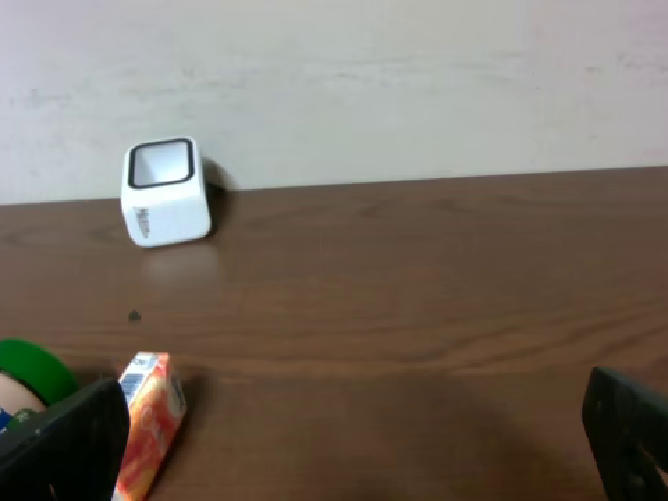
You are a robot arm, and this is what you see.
TCP lateral offset to the green-lidded jar at (13, 380) - 7.6 inches left
the orange box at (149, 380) lateral displacement from the jaws - 4.5 inches left
the orange box ahead of fingertips along the approach axis - 5.1 inches
